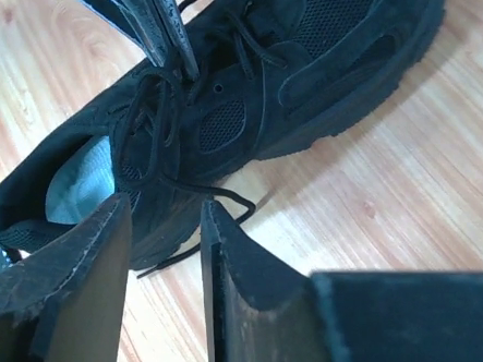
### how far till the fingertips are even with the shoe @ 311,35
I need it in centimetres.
9.3 centimetres

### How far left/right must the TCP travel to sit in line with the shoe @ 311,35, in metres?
right 0.063 metres

